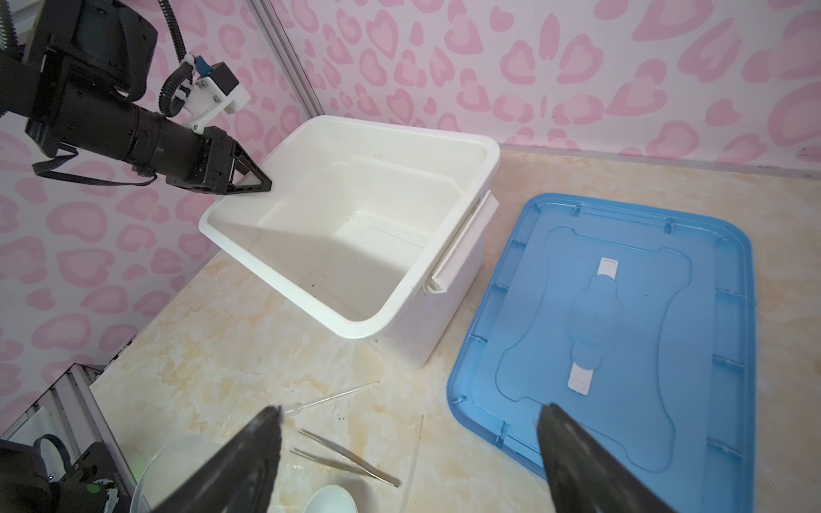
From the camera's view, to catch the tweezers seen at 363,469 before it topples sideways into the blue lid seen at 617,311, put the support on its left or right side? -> right
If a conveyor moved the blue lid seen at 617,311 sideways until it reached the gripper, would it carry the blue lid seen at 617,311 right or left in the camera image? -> left
